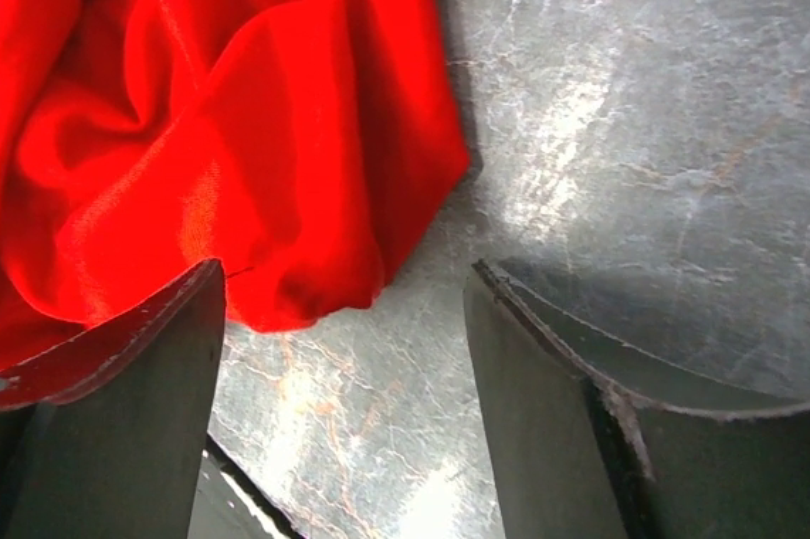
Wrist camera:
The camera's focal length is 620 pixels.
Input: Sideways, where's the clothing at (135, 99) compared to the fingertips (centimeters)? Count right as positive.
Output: -6
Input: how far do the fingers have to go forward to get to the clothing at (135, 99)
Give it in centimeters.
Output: 6
